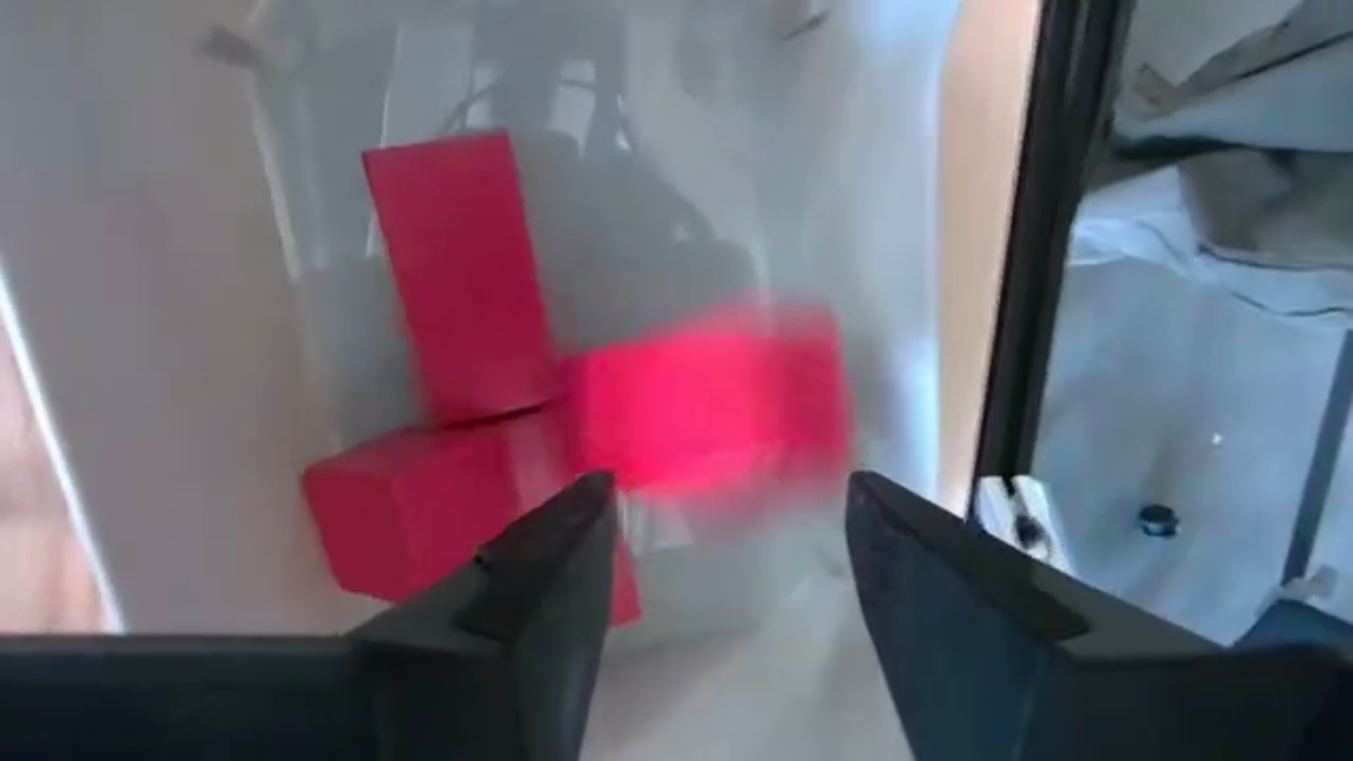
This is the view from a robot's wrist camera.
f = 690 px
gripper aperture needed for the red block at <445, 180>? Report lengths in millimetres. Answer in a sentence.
A grasp on the red block at <445, 180> requires a jaw opening of about 30 mm.

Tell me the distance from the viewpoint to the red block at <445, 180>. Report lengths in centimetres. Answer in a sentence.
From the lens, the red block at <445, 180> is about 14.7 cm away.

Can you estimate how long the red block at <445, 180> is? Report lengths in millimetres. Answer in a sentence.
In the real world, the longest dimension of the red block at <445, 180> is about 61 mm.

